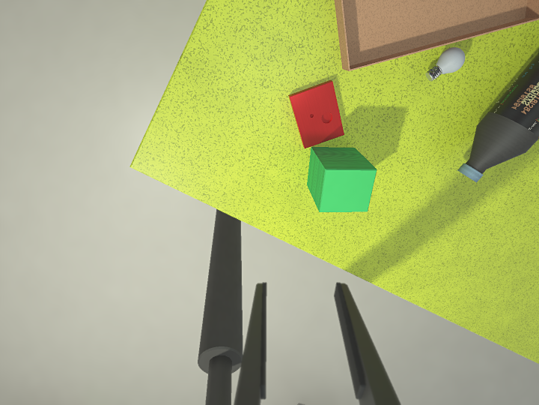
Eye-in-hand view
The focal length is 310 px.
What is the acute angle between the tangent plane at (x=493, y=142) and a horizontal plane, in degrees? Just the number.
55

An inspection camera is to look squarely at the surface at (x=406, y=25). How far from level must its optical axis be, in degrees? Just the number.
90

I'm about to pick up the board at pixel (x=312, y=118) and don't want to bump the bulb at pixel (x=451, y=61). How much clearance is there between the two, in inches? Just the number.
4.6

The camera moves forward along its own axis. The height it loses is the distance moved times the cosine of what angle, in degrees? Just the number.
29

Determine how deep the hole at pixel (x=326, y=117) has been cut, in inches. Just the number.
0.2

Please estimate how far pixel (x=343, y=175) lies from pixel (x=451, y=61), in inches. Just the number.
7.5

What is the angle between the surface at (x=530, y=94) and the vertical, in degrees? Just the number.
32

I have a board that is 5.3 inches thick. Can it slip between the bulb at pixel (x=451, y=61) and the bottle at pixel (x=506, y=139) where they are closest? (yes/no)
no

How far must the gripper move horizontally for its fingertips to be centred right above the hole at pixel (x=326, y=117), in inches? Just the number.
3.5

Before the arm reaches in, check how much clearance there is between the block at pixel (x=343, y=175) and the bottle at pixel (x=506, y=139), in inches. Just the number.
5.8

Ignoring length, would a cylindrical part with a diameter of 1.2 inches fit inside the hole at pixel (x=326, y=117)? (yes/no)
no

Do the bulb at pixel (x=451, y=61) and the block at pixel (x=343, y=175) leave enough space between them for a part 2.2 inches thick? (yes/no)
yes

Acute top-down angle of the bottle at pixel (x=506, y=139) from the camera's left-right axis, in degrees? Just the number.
60

